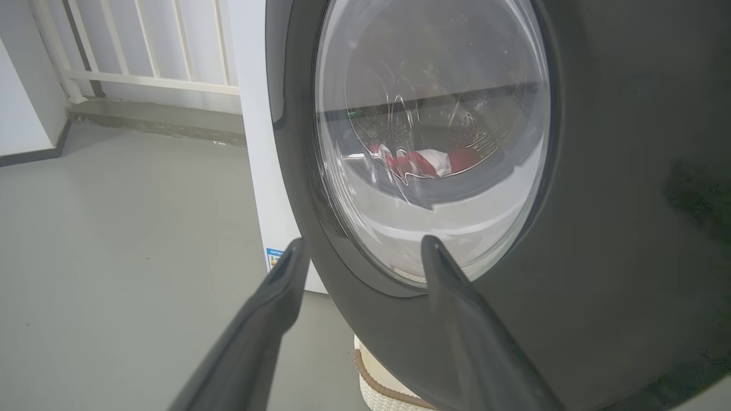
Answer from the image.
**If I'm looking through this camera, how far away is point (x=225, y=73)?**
1289 millimetres

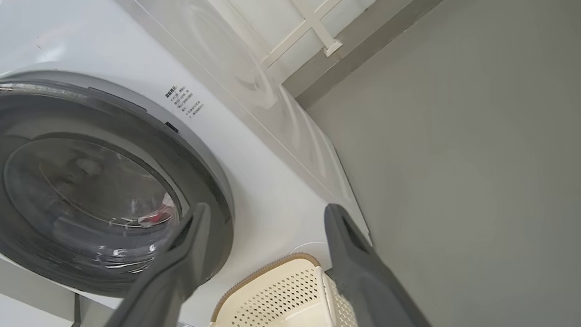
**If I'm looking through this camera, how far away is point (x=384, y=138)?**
826 millimetres

